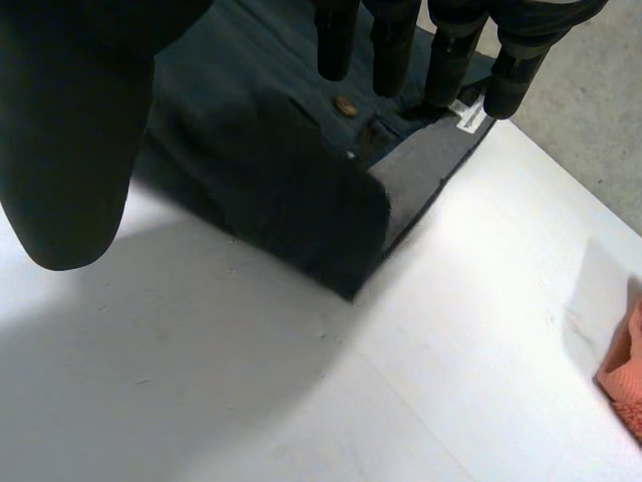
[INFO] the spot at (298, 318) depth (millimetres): 147
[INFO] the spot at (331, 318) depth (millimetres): 155
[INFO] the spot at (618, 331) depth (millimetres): 285
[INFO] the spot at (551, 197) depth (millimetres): 421
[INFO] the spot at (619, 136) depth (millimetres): 515
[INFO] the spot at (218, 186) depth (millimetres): 168
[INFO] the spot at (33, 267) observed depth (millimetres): 111
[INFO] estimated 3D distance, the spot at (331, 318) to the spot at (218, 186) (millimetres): 73
